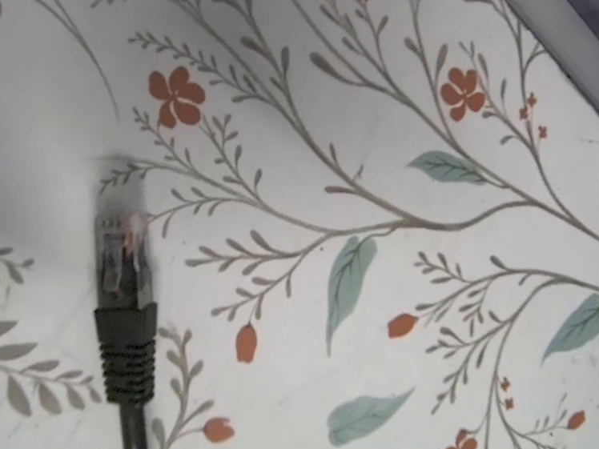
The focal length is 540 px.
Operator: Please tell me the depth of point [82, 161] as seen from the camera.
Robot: 126mm
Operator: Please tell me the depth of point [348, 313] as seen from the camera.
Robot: 167mm
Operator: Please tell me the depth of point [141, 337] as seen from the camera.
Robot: 127mm
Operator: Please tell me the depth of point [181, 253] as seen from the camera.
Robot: 140mm
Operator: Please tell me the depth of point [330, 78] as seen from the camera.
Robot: 156mm
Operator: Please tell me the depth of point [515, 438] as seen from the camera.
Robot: 204mm
